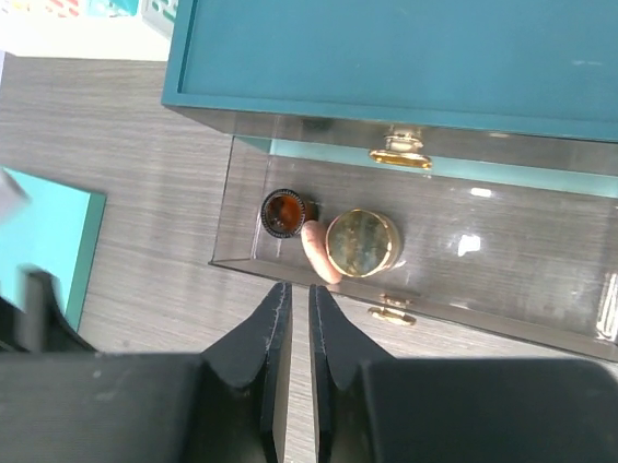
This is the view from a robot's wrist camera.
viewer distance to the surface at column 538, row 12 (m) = 0.213
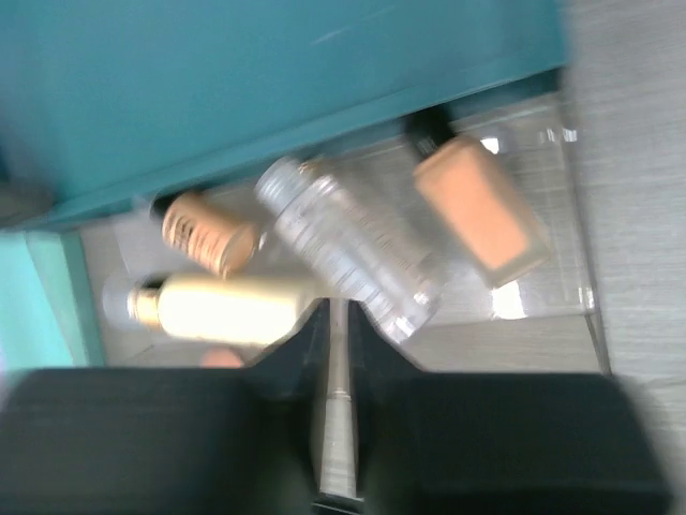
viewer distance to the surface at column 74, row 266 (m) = 0.486
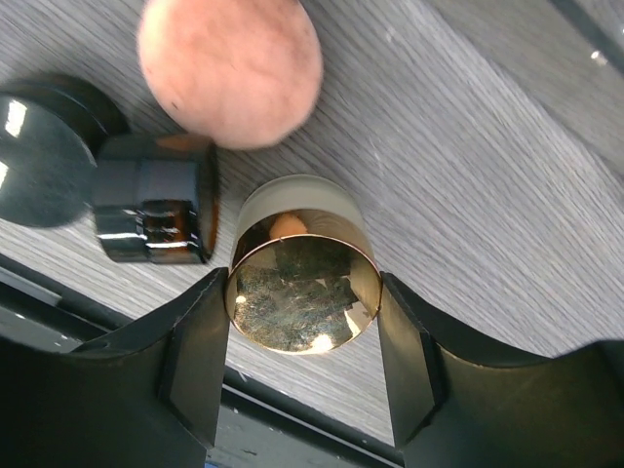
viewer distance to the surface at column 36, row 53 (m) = 0.128
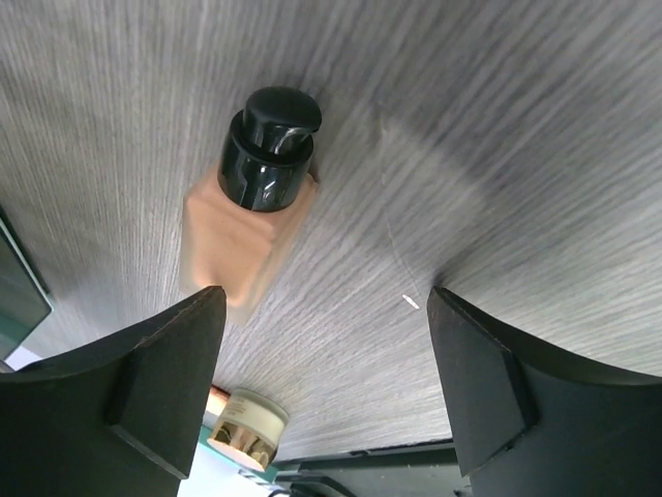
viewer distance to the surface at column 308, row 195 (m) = 0.132
